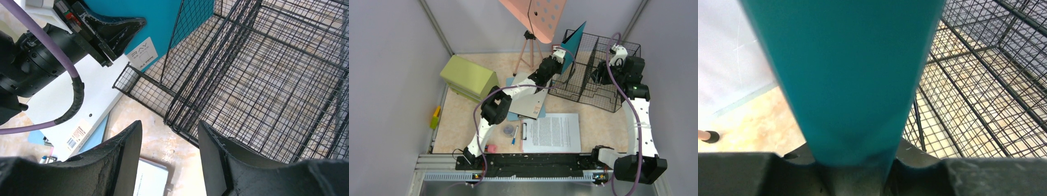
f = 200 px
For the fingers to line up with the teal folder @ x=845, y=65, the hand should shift 0.3 cm to the left.
